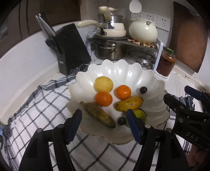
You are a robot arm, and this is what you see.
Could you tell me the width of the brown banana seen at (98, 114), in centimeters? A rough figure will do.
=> around 3 cm
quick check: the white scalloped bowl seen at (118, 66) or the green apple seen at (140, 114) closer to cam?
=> the green apple
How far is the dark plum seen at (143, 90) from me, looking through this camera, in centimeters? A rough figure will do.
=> around 25 cm
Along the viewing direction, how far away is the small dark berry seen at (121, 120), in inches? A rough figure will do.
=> around 7 in
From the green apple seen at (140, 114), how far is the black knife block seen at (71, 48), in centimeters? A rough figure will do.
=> around 35 cm
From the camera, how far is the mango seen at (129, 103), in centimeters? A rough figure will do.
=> around 19 cm
